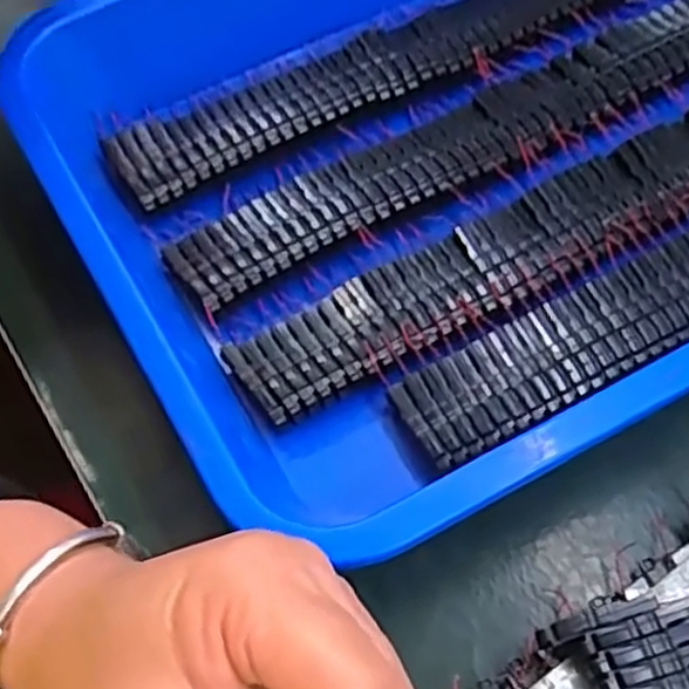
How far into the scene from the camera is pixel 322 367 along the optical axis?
0.323m

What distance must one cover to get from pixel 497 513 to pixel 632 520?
4.7 centimetres

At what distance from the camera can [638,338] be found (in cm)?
31.2

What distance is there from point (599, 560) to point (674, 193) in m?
0.149

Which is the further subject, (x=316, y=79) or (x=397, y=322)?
(x=316, y=79)

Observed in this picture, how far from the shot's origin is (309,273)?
346 millimetres

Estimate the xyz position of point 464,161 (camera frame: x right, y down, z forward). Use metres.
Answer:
(0.049, -0.069, 0.359)

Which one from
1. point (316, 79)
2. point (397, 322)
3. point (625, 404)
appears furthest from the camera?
point (316, 79)

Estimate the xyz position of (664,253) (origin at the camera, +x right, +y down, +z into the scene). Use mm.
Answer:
(121, -33, 328)

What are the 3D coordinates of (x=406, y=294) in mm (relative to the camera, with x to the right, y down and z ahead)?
(24, -16, 331)

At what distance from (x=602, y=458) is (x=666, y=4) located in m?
0.219

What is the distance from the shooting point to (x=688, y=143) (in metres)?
0.357

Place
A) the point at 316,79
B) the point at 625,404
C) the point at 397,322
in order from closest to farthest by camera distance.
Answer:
the point at 625,404
the point at 397,322
the point at 316,79

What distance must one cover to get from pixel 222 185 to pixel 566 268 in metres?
0.143

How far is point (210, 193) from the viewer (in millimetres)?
376

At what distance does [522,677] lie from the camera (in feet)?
0.849

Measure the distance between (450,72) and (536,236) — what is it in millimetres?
93

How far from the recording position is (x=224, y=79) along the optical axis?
414mm

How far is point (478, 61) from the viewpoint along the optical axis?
1.284 feet

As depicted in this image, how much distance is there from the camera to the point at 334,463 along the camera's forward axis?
314 mm

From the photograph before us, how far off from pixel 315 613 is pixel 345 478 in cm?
13.6

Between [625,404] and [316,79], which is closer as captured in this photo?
[625,404]
